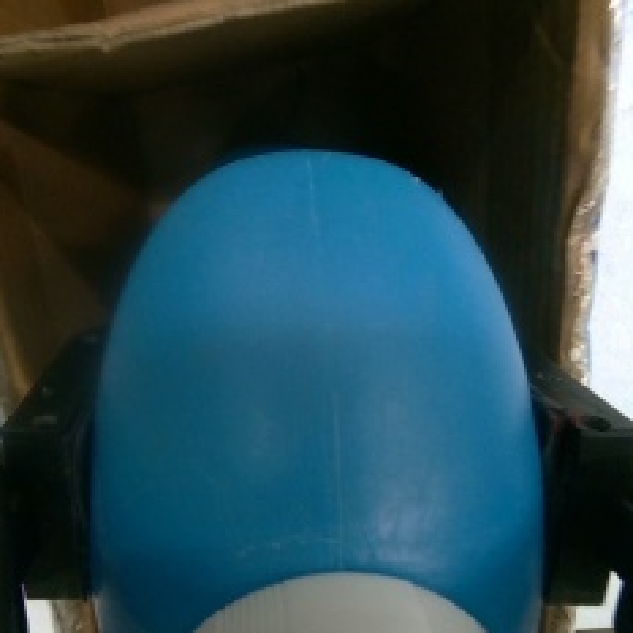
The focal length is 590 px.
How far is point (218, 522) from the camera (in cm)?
6.4
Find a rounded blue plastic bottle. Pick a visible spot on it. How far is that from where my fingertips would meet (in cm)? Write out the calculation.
Where the fingertips would meet: pixel (284, 366), depth ≈ 11.4 cm
Rounded blue plastic bottle: pixel (316, 444), depth ≈ 6.6 cm
Ahead = object depth - fingertip depth = 6.6 - 11.4 = -4.8 cm
Right of the fingertips ≈ 0.0 cm
Down from the fingertips ≈ 0.6 cm
Total distance = sqrt(ahead^2 + right^2 + down^2) = sqrt((-4.8)^2 + 0.0^2 + 0.6^2) = 4.8 cm
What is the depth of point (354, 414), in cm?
6.7
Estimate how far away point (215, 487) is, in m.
0.066
